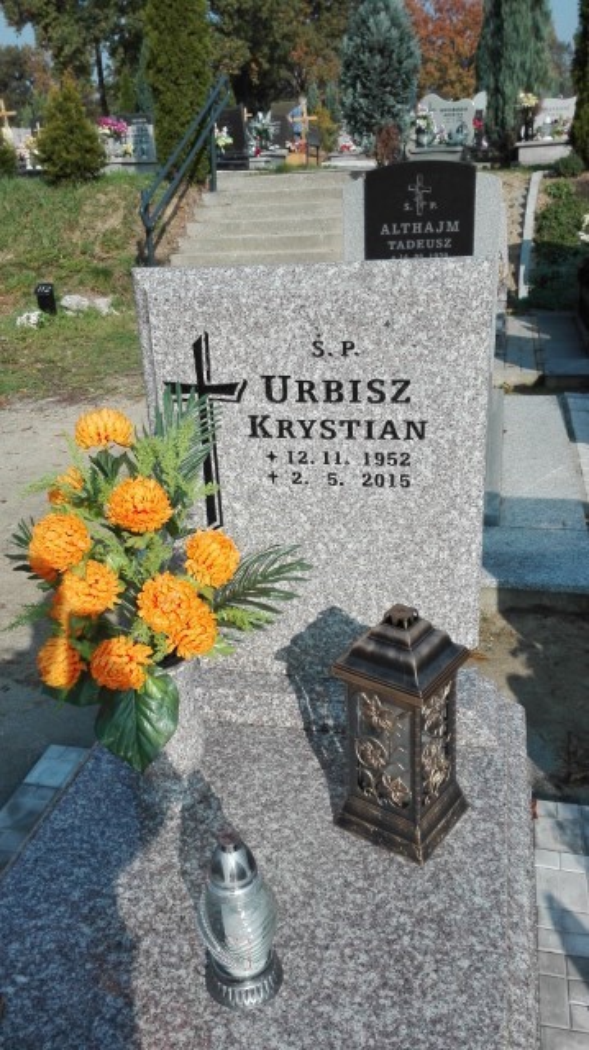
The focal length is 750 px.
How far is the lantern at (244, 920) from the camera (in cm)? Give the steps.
Edge pixels: (228, 831), (248, 1008)
Actual span across the line of sight ≈ 23.8 cm
Span in pixels = sqrt((248 - 228)^2 + (1008 - 831)^2) = 178 px
Distance from the camera = focal length * actual span / span in pixels = 750 * 23.8 / 178 = 100.3 cm
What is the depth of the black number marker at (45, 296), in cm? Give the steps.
Edge pixels: (43, 282), (48, 314)
Actual span across the line of sight ≈ 27.0 cm
Span in pixels = sqrt((48 - 43)^2 + (314 - 282)^2) = 32 px
Distance from the camera = focal length * actual span / span in pixels = 750 * 27.0 / 32 = 632.8 cm
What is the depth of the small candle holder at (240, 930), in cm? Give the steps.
Edge pixels: (228, 832), (246, 1008)
Actual span across the line of sight ≈ 23.6 cm
Span in pixels = sqrt((246 - 228)^2 + (1008 - 832)^2) = 177 px
Distance from the camera = focal length * actual span / span in pixels = 750 * 23.6 / 177 = 100.0 cm
